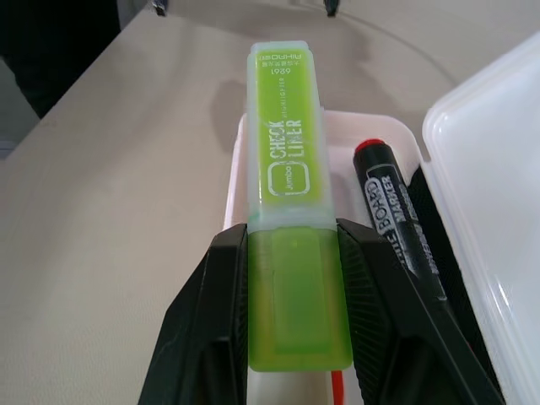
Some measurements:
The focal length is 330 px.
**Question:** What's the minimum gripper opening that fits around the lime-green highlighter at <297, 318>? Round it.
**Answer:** 2 cm wide.

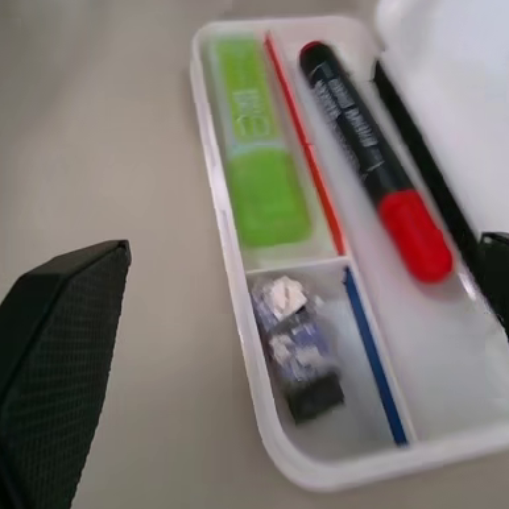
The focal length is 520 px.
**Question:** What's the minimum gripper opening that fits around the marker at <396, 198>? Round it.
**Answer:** 2 cm wide.

